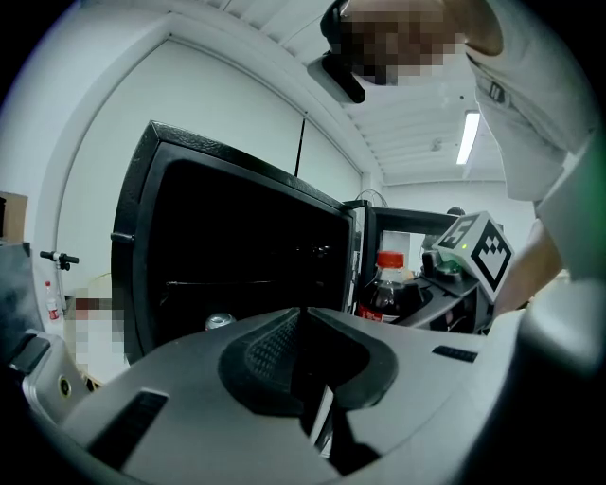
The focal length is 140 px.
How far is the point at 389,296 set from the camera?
129mm

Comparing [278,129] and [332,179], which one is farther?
[332,179]

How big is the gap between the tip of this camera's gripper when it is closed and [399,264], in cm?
10.1

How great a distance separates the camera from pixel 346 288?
0.995ft

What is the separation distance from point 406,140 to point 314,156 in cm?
171.1

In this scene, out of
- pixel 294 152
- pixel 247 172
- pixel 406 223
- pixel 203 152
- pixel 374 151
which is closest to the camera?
pixel 203 152

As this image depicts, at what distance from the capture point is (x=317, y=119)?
4.881 ft

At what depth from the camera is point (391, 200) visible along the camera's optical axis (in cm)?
295.9

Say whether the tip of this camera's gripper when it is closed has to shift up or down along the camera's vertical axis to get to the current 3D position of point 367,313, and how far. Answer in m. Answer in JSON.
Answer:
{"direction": "down", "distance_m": 0.025}

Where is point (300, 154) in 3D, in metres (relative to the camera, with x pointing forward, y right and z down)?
(1.404, -0.033, -0.936)

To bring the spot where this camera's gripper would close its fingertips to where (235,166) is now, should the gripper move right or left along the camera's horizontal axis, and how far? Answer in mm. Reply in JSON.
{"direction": "left", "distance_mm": 82}

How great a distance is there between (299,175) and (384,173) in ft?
8.54

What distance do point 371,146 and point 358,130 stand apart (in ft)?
1.51

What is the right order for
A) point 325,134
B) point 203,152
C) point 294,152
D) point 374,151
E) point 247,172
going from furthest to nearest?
point 374,151 > point 325,134 > point 294,152 > point 247,172 > point 203,152

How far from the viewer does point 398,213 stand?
0.25 m

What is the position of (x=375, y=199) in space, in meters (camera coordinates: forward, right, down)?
(2.645, 1.444, -0.851)

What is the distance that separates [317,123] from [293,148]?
65.7cm

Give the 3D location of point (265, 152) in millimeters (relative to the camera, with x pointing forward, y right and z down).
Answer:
(1120, -336, -791)

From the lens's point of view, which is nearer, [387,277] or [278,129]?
[387,277]

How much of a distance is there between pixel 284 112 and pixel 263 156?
2.144 feet

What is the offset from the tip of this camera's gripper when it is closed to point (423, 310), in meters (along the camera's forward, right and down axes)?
(0.001, 0.114, 0.016)

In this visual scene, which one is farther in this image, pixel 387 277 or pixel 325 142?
pixel 325 142

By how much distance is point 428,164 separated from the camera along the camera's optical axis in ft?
6.99

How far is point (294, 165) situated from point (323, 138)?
76.8 centimetres

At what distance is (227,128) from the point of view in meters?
0.86

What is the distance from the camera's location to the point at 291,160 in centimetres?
133.0

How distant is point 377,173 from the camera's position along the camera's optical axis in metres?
2.69
